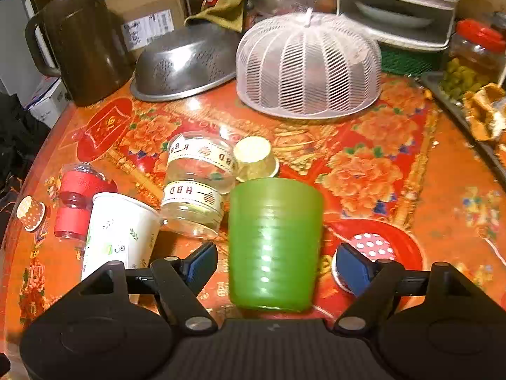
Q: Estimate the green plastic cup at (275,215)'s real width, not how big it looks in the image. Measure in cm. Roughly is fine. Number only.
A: 6
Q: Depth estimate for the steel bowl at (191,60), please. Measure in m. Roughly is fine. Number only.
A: 0.38
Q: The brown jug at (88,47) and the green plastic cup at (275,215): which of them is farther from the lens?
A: brown jug
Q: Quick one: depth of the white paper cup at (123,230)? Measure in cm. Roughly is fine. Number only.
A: 17
